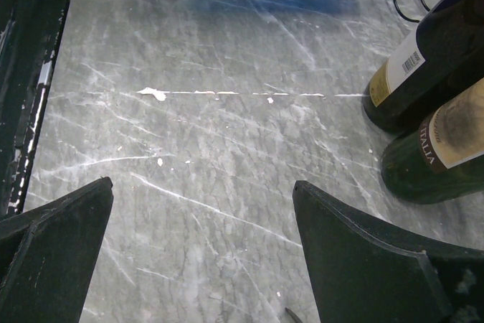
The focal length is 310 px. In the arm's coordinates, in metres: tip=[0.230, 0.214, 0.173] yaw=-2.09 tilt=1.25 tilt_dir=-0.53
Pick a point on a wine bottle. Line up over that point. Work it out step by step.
Wine bottle: at (447, 161)
Where the gripper would land: (203, 231)
Offset right in the picture ≈ 0.188 m
Offset up in the picture ≈ 0.042 m
Picture right, in the arm's axes = (cos(yaw), sin(yaw)) = (cos(-2.09), sin(-2.09)) = (-0.496, -0.868)
Picture up, in the arm's axes = (-sin(yaw), cos(yaw)) = (0.868, -0.496)
Move = offset right × picture right + offset up × picture up = 0.188 × (-0.496, -0.868) + 0.042 × (0.868, -0.496) = (-0.057, -0.184) m
Goal = tip + move = (0.230, 0.214) + (-0.057, -0.184) = (0.173, 0.030) m
Length of the move = √((-0.057)² + (-0.184)²) = 0.193 m
Already lined up (within 0.02 m)? 0.193 ≥ 0.02, so no
